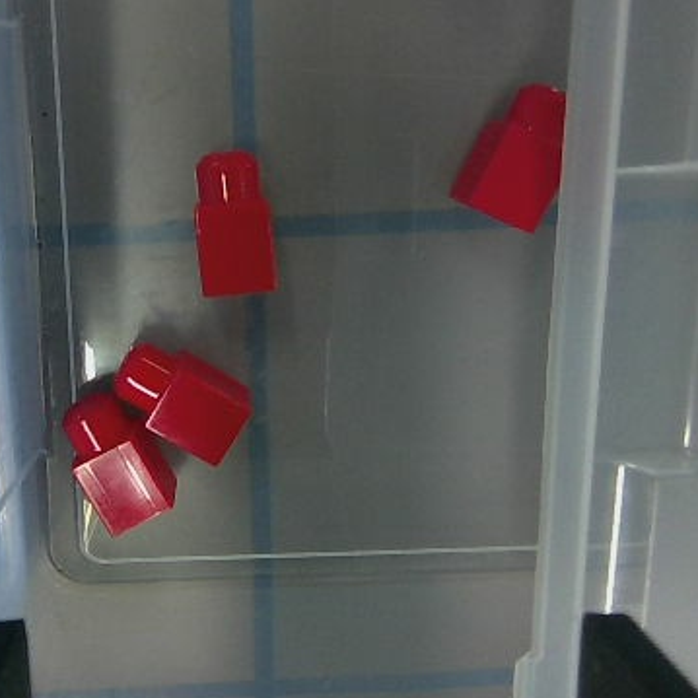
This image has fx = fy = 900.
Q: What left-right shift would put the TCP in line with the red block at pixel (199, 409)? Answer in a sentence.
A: The sideways correction needed to align the end effector with the red block at pixel (199, 409) is 2.7 cm left.
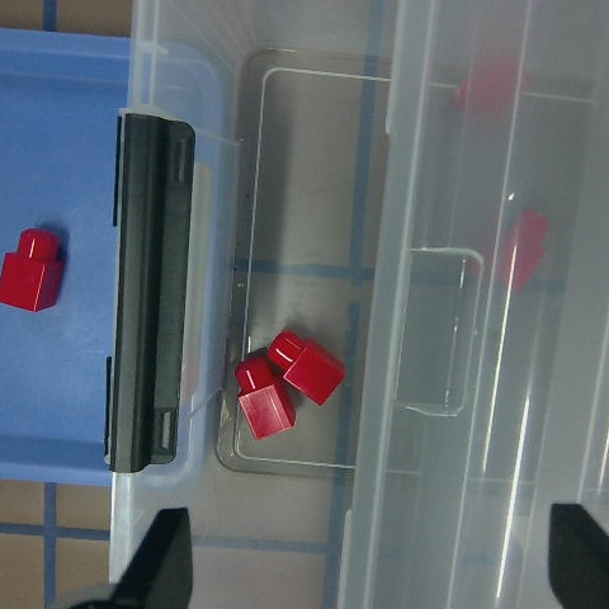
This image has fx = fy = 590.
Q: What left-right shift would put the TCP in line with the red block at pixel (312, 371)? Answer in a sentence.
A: The sideways correction needed to align the end effector with the red block at pixel (312, 371) is 2.0 cm left.
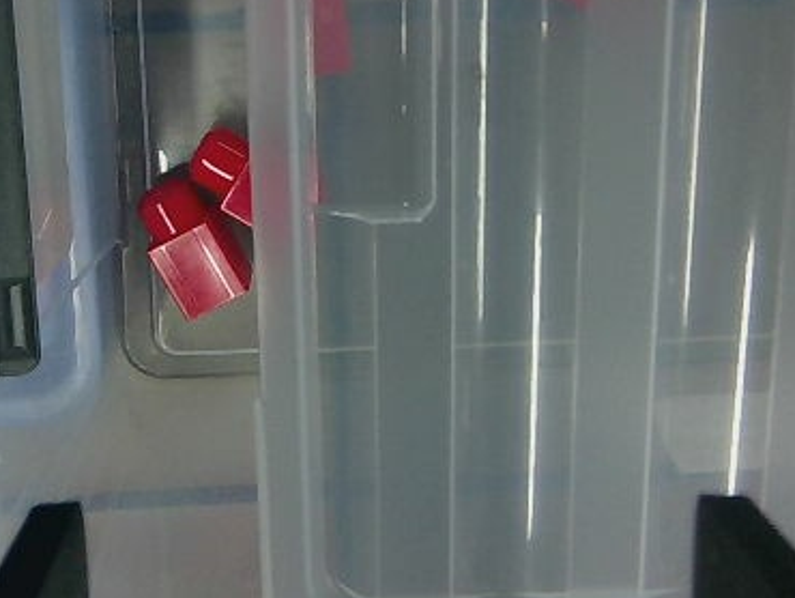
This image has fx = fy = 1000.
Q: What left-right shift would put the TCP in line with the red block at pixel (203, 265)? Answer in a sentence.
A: The sideways correction needed to align the end effector with the red block at pixel (203, 265) is 5.9 cm left.
